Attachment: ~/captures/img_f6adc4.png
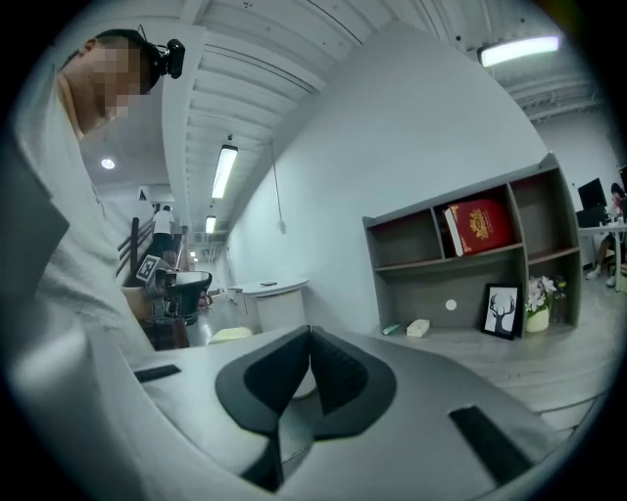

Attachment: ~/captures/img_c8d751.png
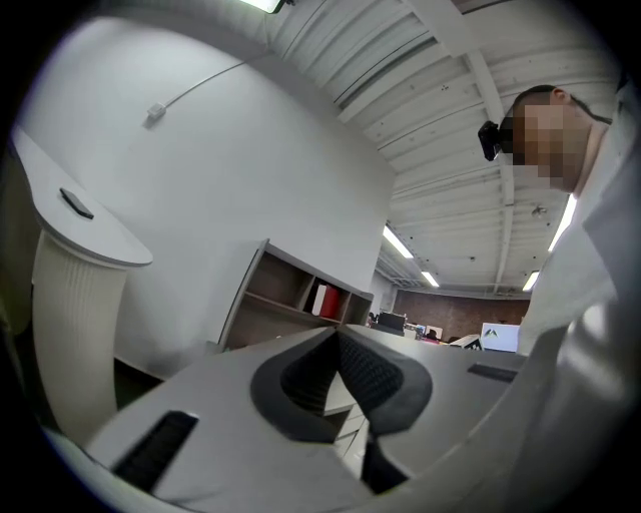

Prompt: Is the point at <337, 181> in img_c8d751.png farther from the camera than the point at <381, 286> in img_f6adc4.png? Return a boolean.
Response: true

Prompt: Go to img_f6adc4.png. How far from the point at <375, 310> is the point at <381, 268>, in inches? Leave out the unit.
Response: 12.5

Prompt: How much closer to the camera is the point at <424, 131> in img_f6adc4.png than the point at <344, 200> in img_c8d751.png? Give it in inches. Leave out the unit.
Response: 24.8

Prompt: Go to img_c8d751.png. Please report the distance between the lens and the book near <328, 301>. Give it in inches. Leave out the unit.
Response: 36.1

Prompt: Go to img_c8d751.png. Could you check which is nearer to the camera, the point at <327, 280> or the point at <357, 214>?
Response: point at <327, 280>

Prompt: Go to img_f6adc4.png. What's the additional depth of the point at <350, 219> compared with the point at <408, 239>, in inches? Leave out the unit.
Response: 9.7

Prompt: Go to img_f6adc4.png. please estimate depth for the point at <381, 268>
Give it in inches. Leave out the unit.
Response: 25.0

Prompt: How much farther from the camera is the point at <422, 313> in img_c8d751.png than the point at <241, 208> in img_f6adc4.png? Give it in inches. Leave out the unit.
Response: 77.7

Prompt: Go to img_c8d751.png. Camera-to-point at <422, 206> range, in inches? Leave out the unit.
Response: 78.9

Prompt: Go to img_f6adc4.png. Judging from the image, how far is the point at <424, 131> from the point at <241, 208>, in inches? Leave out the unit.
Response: 114.7

